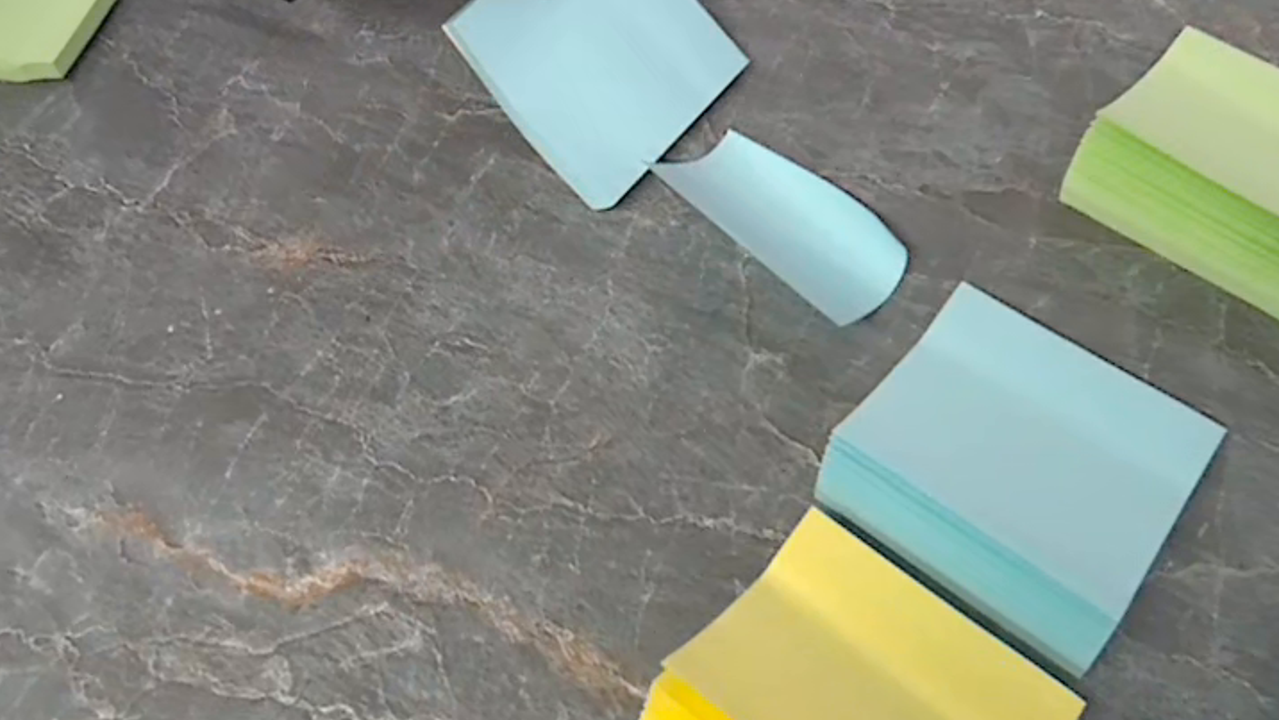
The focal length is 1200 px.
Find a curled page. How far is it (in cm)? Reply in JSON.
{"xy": [794, 222], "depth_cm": 37.7}
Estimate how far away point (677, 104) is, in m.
0.401
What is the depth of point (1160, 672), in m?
0.296
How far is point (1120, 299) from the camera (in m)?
0.355
